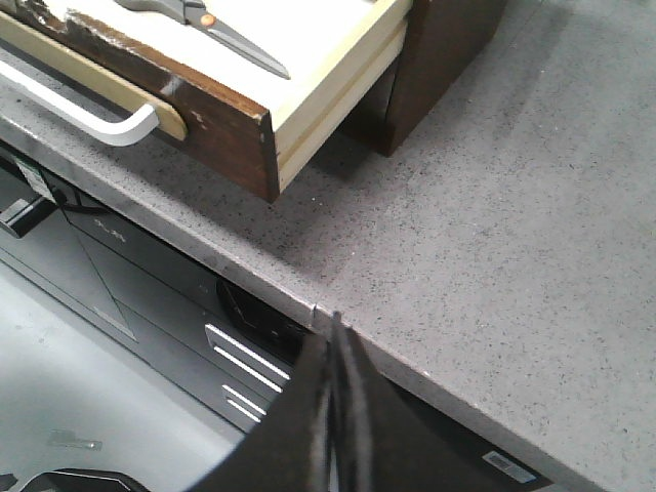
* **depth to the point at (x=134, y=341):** 113.7 cm
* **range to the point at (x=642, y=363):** 38.3 cm
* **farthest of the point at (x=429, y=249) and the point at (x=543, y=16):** the point at (x=543, y=16)
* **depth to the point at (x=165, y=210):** 42.6 cm
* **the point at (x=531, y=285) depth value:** 41.4 cm
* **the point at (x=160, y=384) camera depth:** 122.9 cm
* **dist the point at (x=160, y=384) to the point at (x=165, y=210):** 92.9 cm
